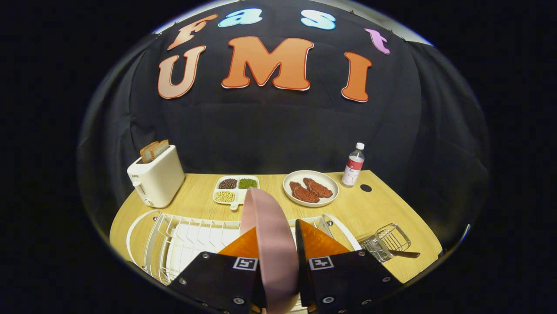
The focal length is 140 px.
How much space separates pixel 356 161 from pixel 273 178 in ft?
1.055

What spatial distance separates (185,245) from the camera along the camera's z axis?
0.212 metres

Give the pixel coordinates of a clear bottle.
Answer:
(353, 165)

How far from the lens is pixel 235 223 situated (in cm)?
24.9

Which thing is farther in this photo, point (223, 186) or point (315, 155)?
point (315, 155)

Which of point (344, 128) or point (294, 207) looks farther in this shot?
point (344, 128)

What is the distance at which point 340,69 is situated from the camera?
441 mm

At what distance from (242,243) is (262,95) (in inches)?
21.33

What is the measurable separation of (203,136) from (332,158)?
600mm

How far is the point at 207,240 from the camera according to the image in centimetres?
24.6

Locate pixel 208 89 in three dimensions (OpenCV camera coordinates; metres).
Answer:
(-0.297, -0.340, 0.444)

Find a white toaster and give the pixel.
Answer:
(156,179)

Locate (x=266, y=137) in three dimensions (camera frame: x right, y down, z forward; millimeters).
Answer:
(-66, -120, 578)

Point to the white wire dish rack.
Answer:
(182, 240)

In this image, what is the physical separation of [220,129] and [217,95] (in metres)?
0.167

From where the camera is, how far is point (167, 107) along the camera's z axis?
17.60 inches

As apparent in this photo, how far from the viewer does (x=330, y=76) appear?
0.460 meters

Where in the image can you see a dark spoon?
(404,253)

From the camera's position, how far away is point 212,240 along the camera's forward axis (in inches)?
9.77

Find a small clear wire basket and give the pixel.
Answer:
[389,242]

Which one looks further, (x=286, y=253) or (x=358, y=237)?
(x=358, y=237)

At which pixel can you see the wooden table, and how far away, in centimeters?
(370, 209), 38.1 centimeters

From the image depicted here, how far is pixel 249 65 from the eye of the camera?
41.3 centimetres
